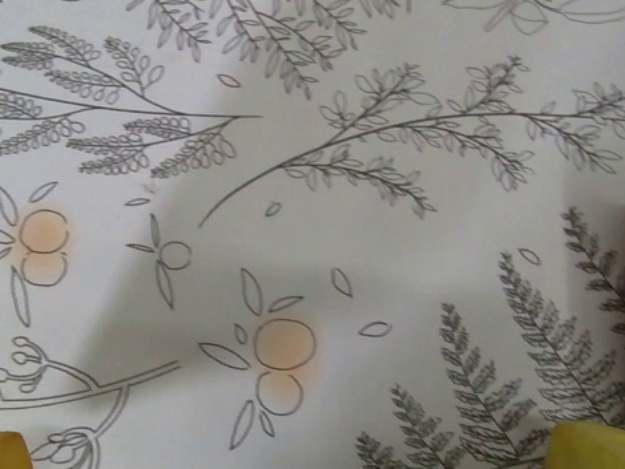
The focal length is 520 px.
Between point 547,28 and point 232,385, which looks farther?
point 547,28

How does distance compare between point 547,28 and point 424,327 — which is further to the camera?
point 547,28

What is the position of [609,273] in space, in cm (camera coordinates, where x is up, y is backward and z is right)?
(-0.9, -12.0, 6.6)

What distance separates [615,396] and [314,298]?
0.067m

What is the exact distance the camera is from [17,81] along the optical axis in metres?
0.119

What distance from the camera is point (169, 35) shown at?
0.127 meters

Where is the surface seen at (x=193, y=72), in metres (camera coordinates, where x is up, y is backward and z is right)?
(0.039, -0.124, -0.029)

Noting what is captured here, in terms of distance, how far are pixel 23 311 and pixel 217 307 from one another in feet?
0.135

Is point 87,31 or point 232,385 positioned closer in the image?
point 232,385

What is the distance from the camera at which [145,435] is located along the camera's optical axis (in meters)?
0.100

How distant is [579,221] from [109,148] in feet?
0.357

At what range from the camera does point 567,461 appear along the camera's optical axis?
8.9 cm

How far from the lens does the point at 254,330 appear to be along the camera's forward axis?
4.27 inches

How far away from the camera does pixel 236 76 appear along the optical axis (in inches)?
4.92

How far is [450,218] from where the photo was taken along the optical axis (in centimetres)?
12.0

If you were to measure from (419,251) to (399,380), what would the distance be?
0.029 metres

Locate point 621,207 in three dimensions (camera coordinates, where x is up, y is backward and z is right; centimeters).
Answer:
(0.6, -12.5, 7.1)

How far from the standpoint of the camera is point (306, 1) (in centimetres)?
13.3

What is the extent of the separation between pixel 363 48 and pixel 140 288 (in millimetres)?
79

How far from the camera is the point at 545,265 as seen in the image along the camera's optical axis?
11.9 centimetres
